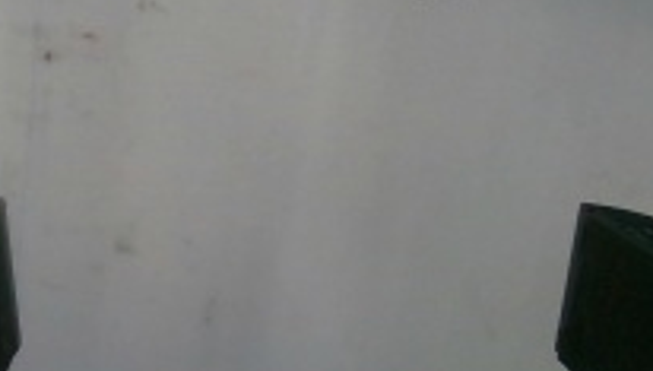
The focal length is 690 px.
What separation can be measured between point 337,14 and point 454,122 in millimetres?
57

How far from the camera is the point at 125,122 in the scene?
246 millimetres

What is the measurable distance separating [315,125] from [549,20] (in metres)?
0.088

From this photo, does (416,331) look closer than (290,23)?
No

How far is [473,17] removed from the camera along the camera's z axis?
249 millimetres

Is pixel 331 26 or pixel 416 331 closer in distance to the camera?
pixel 331 26

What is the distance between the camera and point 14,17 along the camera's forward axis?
236 millimetres

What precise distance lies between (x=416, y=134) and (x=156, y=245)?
4.10 inches

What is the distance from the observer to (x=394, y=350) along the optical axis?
0.270 meters

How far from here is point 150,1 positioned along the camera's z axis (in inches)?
9.42

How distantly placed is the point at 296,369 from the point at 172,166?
0.092 metres

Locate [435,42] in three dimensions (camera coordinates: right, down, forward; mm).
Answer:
(37, -50, 250)

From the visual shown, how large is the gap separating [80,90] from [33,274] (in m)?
0.075

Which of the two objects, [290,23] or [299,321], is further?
[299,321]

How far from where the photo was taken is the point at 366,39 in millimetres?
248

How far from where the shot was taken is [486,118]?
0.841 feet

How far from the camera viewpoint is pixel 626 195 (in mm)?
266

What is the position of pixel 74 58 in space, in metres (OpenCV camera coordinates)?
(-0.092, -0.046, 0.241)

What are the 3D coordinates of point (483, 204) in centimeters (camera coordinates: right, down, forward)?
(5.6, 0.7, 26.2)

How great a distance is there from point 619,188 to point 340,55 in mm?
111

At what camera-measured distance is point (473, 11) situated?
0.249 m
